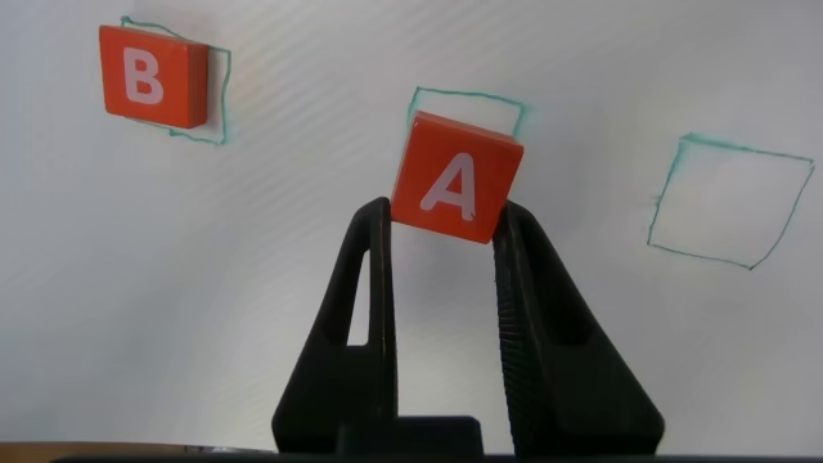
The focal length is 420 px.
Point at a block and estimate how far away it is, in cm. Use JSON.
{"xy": [152, 63], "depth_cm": 14.2}
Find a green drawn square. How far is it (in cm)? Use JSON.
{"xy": [689, 139], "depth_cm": 16.3}
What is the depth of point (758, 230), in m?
0.178
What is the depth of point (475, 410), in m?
0.222
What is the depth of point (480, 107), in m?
0.160
